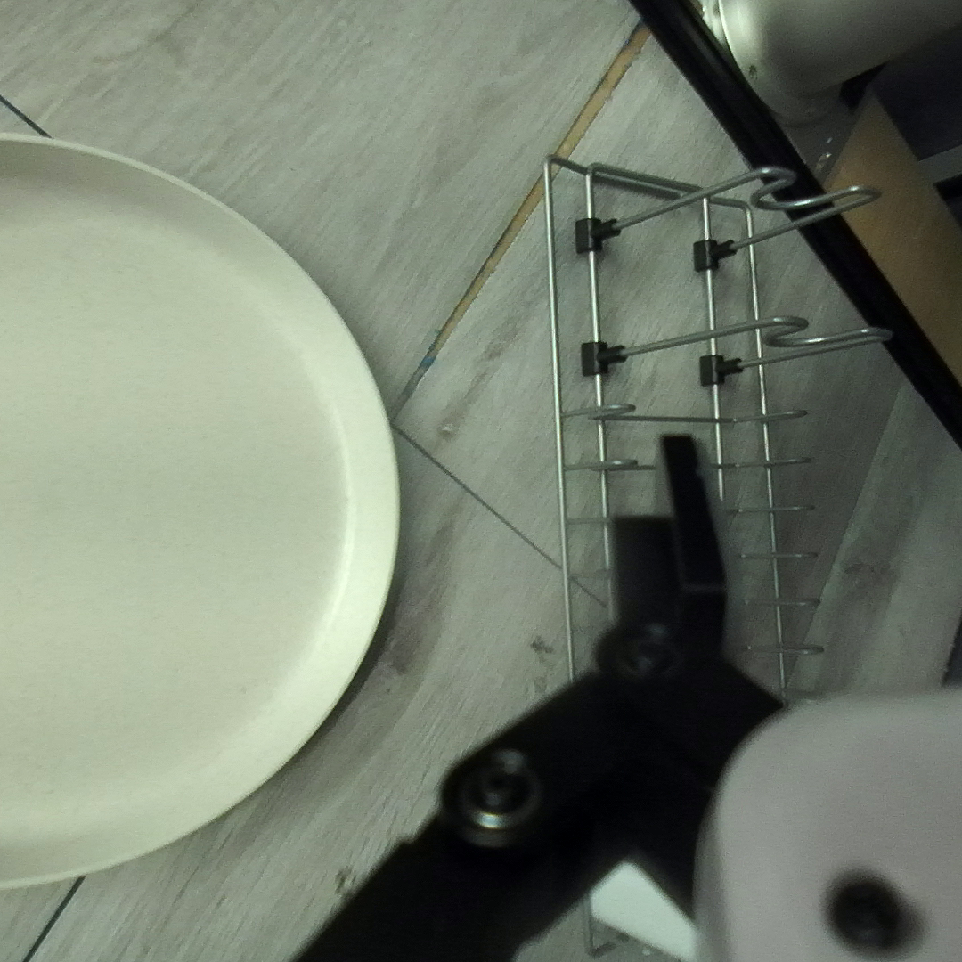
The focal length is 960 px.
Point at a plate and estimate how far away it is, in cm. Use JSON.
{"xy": [71, 495], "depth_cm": 35.2}
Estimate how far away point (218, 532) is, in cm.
38.5
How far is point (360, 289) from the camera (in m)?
0.435
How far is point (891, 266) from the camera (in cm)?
71.7
